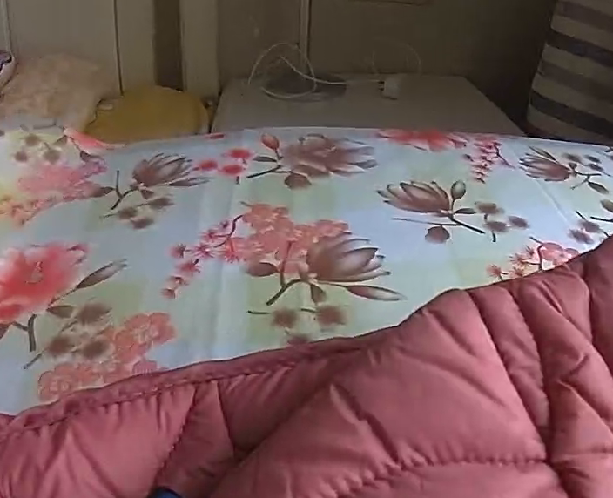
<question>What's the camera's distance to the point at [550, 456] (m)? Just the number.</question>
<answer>0.103</answer>
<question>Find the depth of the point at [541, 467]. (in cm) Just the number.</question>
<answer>10.1</answer>
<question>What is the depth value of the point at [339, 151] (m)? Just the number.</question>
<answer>0.418</answer>
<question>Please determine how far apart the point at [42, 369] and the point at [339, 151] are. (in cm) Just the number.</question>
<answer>27.1</answer>
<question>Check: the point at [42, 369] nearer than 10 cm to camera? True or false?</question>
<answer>False</answer>
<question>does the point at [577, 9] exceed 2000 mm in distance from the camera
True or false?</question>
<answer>False</answer>
